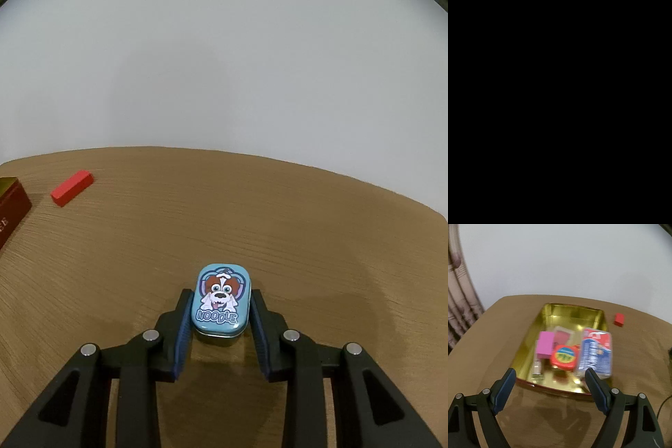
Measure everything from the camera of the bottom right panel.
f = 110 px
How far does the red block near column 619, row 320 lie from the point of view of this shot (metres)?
0.33 metres.
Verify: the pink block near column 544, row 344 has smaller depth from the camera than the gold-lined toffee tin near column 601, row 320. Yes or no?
Yes.
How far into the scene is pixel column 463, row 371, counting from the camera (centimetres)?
21 centimetres.
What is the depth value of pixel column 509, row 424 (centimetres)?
14 centimetres.
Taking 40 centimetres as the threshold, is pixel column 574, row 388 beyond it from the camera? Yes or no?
No.
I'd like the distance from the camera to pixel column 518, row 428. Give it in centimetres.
14 centimetres.
